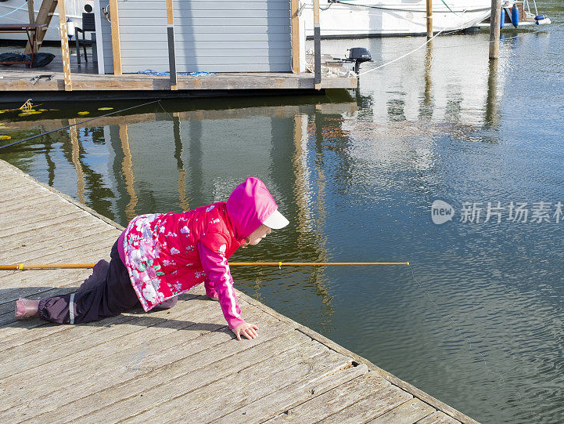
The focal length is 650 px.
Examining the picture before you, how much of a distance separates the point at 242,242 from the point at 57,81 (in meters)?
9.88

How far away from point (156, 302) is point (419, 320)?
6.51 ft

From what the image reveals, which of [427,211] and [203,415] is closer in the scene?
[203,415]

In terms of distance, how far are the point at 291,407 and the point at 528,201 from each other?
4.69m

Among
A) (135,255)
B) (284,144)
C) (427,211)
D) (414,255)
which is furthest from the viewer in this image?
(284,144)

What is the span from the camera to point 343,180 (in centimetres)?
772

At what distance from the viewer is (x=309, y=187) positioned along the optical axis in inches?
297

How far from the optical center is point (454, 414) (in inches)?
113

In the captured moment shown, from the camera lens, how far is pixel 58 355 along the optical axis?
3.36 meters

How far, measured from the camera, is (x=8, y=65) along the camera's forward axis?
14036 mm

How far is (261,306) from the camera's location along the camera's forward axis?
3.87m

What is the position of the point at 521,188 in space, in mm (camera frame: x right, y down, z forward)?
(2660, -261, 7160)

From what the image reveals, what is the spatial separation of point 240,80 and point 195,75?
1037 millimetres

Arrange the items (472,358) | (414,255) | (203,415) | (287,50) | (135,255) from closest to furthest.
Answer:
(203,415) → (135,255) → (472,358) → (414,255) → (287,50)

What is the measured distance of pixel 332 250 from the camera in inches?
225

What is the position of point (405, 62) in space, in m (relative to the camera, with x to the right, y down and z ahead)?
(3.45, -4.17, 18.01)

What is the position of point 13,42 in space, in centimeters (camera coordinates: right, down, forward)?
(-963, -606, 2340)

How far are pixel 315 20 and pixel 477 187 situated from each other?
5.51 meters

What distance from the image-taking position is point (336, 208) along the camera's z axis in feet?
22.2

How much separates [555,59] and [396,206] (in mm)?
12296

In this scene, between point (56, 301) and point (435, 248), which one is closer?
point (56, 301)

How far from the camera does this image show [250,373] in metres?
3.17
